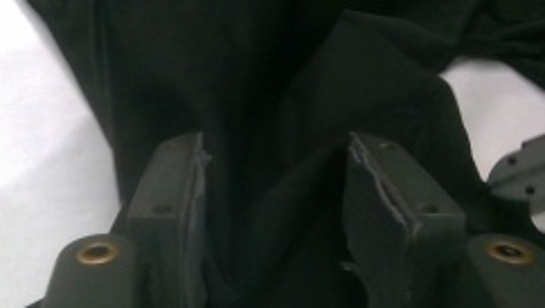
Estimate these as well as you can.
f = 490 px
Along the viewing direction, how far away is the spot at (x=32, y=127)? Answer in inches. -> The camera is 5.8 in from the spot at (x=32, y=127).
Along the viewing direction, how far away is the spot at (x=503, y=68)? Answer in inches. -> The camera is 9.9 in from the spot at (x=503, y=68).
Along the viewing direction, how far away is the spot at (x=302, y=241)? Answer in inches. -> The camera is 5.1 in from the spot at (x=302, y=241).
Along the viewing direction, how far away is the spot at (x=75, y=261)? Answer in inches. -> The camera is 2.5 in from the spot at (x=75, y=261).
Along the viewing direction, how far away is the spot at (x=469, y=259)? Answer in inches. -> The camera is 2.7 in from the spot at (x=469, y=259).
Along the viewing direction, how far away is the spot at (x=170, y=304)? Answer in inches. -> The camera is 2.7 in from the spot at (x=170, y=304).
